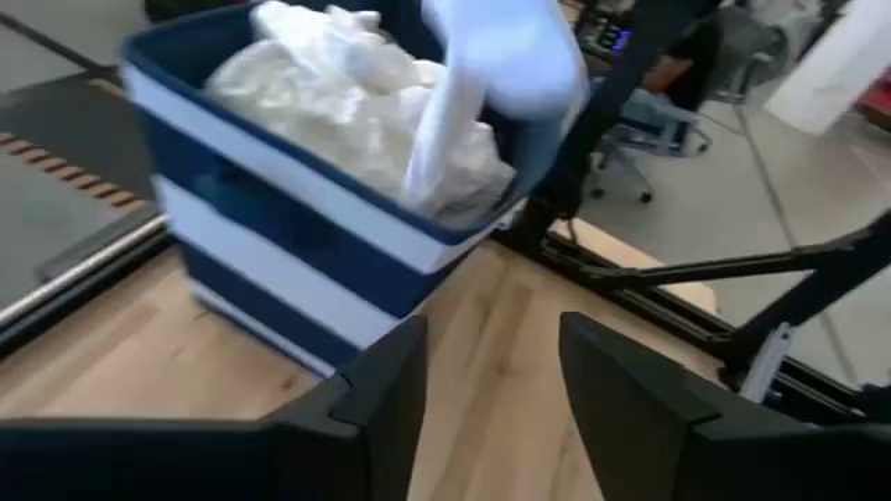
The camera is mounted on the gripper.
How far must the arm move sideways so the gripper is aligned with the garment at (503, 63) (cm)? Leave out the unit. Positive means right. 2.5
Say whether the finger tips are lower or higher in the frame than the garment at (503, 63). lower
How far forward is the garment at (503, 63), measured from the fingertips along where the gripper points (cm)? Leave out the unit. 22.2
